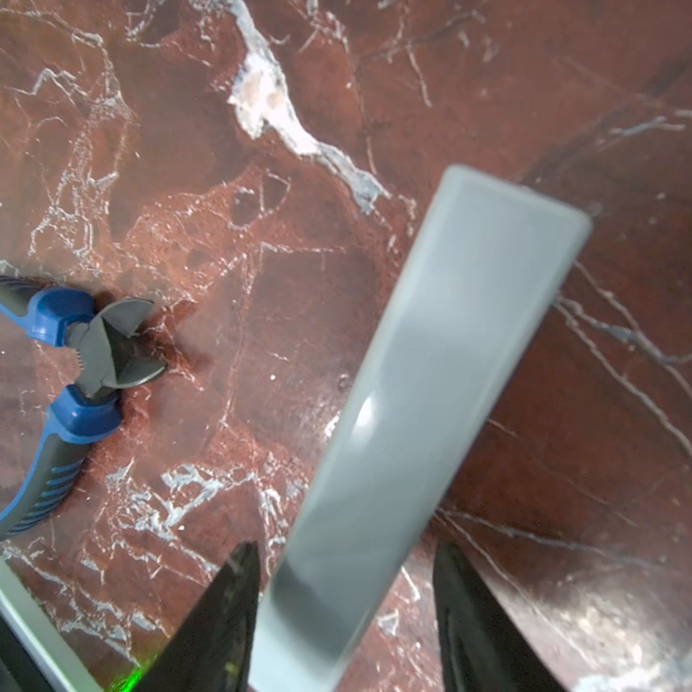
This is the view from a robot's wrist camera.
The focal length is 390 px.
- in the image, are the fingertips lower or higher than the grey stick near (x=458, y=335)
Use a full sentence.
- The fingertips are lower in the image.
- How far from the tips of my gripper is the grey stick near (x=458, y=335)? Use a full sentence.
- The straight-line distance between the gripper tips and the grey stick near (x=458, y=335) is 6 centimeters.
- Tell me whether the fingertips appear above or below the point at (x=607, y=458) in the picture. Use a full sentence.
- In the picture, the fingertips are below the point at (x=607, y=458).
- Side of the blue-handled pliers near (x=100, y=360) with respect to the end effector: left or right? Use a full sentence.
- For alignment with the blue-handled pliers near (x=100, y=360), the direction of travel is left.
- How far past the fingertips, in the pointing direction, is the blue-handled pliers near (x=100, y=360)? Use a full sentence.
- Measured along the approach axis, the fingertips are short of the blue-handled pliers near (x=100, y=360) by 6 centimeters.
